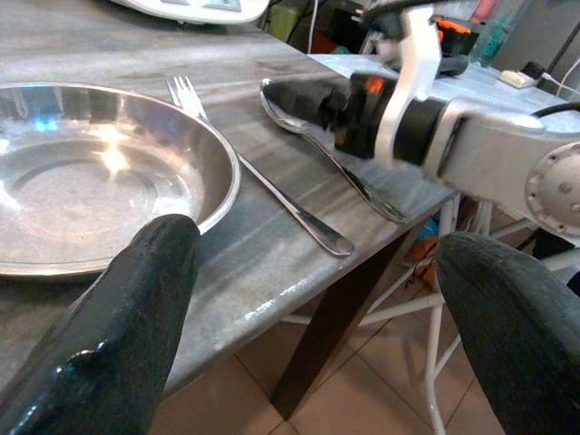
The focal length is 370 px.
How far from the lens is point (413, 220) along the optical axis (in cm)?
28.5

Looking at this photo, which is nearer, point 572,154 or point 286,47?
point 572,154

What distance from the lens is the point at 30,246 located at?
0.552 ft

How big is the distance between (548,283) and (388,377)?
96.6 centimetres

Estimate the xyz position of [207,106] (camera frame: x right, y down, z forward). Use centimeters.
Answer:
(-7.6, -10.1, 32.6)

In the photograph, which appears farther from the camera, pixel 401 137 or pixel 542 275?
pixel 401 137

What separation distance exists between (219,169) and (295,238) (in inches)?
2.48

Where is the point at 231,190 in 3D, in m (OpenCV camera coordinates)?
(-0.032, -0.015, 0.195)

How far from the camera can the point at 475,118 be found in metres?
0.223

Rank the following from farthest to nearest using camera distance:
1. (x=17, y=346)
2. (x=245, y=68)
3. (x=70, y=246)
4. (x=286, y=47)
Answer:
(x=286, y=47)
(x=245, y=68)
(x=70, y=246)
(x=17, y=346)

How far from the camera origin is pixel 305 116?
30.2 centimetres

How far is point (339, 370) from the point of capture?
907 millimetres

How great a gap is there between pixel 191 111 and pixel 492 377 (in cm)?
29.2

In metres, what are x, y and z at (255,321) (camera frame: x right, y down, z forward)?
(-0.018, 0.049, 0.174)

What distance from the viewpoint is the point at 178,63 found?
1.262 feet

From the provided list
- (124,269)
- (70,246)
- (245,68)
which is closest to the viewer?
(124,269)

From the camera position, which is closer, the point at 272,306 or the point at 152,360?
the point at 152,360

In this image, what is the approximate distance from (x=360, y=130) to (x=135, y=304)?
22.9 cm

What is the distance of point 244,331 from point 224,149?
0.362 ft

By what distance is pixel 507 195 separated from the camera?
0.727 ft

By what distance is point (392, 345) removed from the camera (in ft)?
3.275

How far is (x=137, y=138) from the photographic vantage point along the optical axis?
23.6cm

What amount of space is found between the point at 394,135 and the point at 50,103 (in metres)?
0.218
